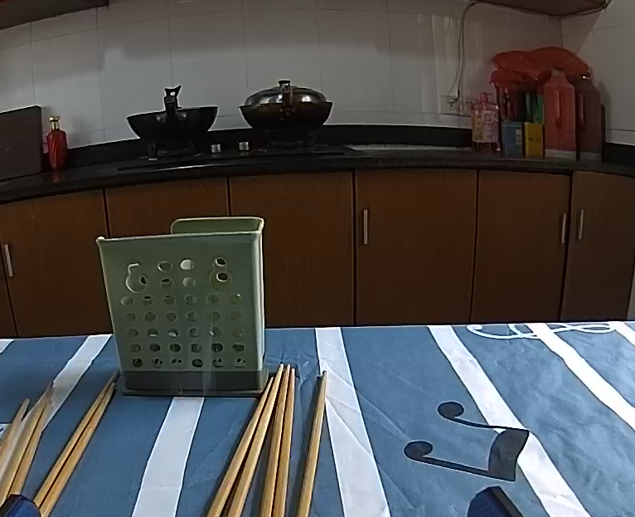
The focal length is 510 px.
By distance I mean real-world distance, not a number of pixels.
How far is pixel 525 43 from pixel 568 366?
2054 millimetres

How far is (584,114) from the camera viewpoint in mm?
1798

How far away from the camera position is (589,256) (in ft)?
5.589

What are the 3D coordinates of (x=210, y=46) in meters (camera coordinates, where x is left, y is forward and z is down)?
(0.400, 1.903, -0.864)

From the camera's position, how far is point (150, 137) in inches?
64.41

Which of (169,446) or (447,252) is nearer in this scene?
(169,446)

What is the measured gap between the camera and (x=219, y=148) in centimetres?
162.9

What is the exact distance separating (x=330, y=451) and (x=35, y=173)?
1924 mm

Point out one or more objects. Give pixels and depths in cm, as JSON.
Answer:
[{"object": "perforated green utensil holder", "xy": [185, 307], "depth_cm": 39.9}]

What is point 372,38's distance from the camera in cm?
198.4

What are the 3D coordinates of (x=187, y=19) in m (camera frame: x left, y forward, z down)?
(0.484, 1.865, -0.981)

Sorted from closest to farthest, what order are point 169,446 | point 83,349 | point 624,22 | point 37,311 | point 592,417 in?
point 169,446 < point 592,417 < point 83,349 < point 37,311 < point 624,22

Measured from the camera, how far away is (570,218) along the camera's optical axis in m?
1.662

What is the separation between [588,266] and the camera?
171.3 cm

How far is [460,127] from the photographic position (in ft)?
6.936

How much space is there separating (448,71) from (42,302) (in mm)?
1813

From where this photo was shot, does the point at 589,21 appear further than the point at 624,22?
Yes

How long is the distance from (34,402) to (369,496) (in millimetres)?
308
